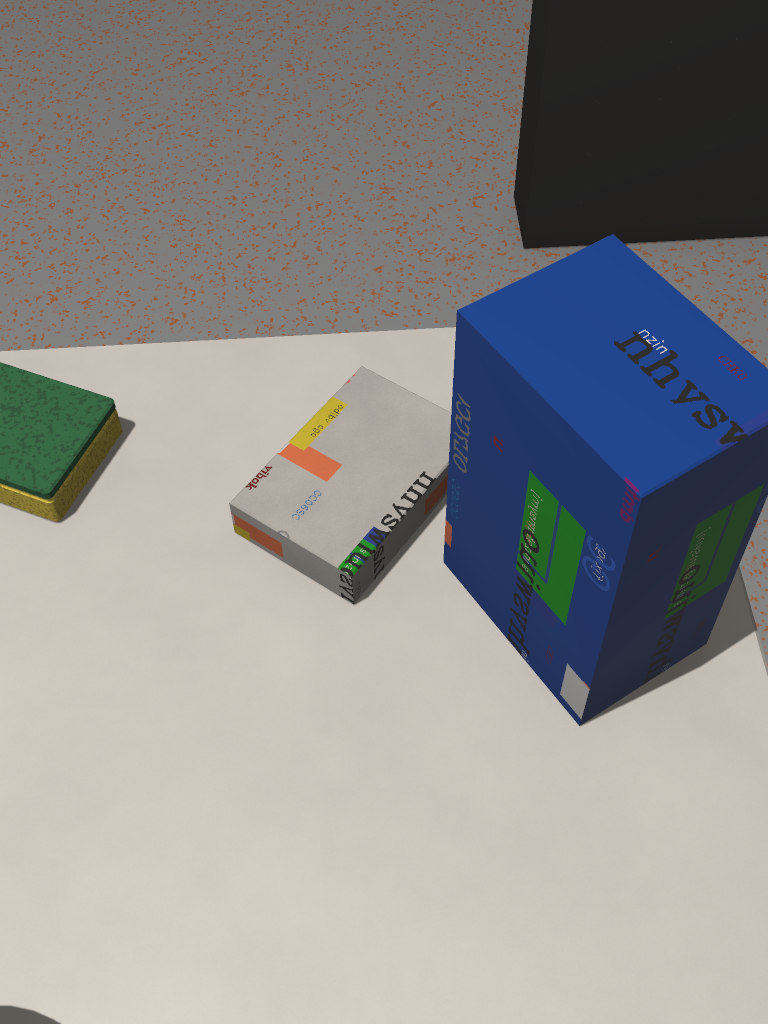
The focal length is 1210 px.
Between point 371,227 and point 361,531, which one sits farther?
point 371,227

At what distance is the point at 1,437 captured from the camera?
0.551 metres

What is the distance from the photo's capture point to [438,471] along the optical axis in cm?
53.7

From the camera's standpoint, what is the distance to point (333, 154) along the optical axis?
1.905 meters

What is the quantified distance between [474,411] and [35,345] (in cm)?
135.0

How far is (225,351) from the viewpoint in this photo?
2.012ft

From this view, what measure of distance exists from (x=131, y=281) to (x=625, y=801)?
1421mm

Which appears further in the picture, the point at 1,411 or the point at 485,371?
the point at 1,411

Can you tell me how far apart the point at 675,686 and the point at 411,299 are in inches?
50.13

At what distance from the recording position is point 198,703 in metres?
0.498

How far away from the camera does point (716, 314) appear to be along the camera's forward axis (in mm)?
1692

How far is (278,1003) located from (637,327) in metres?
0.266

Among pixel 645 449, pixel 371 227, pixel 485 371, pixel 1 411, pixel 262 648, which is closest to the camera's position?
pixel 645 449

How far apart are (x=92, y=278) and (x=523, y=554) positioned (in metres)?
1.417

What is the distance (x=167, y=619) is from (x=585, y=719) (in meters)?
0.181

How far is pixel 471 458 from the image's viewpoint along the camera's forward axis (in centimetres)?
45.8

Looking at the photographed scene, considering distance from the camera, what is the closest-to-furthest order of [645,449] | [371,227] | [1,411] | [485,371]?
[645,449]
[485,371]
[1,411]
[371,227]

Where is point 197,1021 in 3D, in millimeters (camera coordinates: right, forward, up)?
(-65, 425, -179)

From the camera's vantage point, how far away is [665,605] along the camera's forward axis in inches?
17.55

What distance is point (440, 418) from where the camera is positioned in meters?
0.555

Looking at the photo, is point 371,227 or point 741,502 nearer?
point 741,502

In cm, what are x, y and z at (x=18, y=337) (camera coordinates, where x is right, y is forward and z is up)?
(-50.6, 167.9, 24.2)

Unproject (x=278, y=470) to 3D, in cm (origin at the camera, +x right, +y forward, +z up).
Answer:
(-4.7, 53.8, 1.8)
